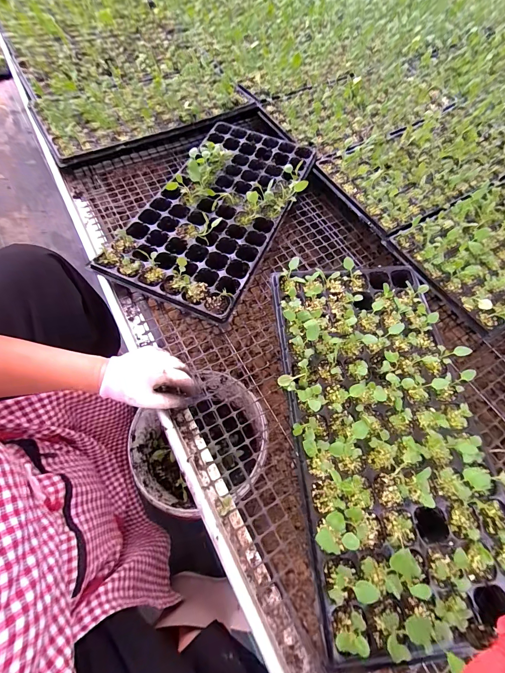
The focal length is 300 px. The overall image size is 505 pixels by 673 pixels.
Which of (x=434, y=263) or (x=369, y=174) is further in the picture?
(x=369, y=174)

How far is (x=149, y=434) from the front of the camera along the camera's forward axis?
25.70 inches

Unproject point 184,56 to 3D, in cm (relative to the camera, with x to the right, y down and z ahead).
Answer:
(-18.1, -74.9, 79.7)

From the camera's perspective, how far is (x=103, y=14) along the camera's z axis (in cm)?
78.1

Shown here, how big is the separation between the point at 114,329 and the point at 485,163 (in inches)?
36.11

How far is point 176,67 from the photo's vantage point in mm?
785

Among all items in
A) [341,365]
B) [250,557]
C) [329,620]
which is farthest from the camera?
[341,365]

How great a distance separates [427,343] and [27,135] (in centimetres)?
154.5

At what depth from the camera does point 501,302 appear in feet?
1.78

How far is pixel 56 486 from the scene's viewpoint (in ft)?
1.35

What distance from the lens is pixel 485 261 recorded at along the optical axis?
1.907ft

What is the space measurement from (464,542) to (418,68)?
1.16 metres

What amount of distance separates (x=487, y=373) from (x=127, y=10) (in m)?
1.23

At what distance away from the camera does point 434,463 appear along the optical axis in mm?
417

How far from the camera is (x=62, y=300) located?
0.53 meters

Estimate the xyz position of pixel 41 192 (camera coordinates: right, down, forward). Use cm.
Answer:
(-73.0, -50.0, 105.6)

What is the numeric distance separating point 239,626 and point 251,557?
33.0 cm

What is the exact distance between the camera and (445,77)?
84.9 centimetres

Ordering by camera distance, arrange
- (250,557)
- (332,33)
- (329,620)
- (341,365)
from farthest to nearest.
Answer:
(332,33)
(341,365)
(250,557)
(329,620)

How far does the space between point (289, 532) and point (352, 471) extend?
0.42 m

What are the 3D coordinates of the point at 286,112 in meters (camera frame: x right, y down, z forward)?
(0.088, -0.576, 0.762)

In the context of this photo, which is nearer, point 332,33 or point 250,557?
point 250,557

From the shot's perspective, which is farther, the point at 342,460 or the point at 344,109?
the point at 344,109
